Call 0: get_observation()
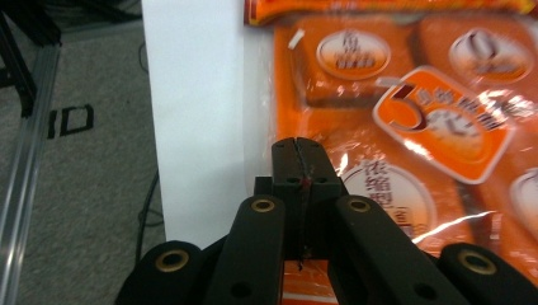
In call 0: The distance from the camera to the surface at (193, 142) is fourteen centimetres.
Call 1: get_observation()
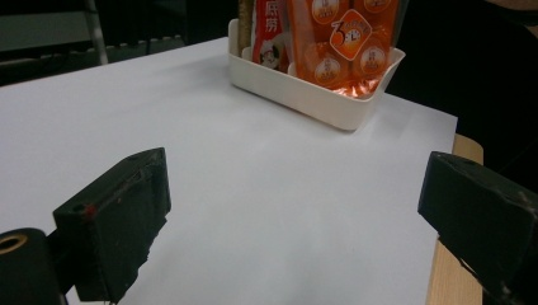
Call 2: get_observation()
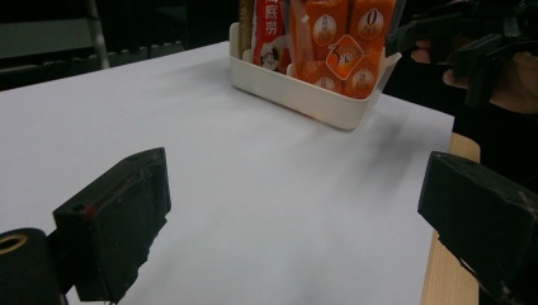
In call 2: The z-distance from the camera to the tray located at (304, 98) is thirty-eight centimetres.
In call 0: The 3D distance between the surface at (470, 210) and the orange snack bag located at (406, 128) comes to four centimetres.
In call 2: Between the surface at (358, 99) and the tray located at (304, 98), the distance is seven centimetres.
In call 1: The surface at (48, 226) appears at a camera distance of twenty centimetres.
